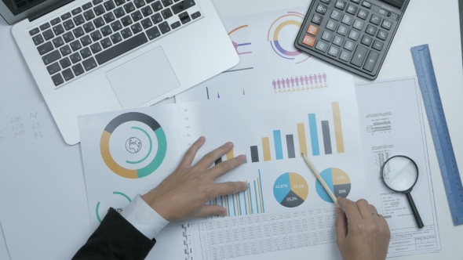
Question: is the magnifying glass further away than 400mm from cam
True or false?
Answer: true

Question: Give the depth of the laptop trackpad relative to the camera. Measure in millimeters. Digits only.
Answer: 1009

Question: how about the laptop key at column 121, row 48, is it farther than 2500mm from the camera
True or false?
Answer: false

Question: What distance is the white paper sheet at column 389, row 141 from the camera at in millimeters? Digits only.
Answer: 1021

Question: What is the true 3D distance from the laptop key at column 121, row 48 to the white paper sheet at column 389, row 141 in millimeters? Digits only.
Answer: 473

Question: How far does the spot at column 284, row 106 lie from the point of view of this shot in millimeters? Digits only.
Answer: 1023

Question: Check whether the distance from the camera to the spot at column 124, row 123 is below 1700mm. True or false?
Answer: true

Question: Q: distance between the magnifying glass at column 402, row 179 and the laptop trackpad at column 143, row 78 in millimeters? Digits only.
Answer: 463

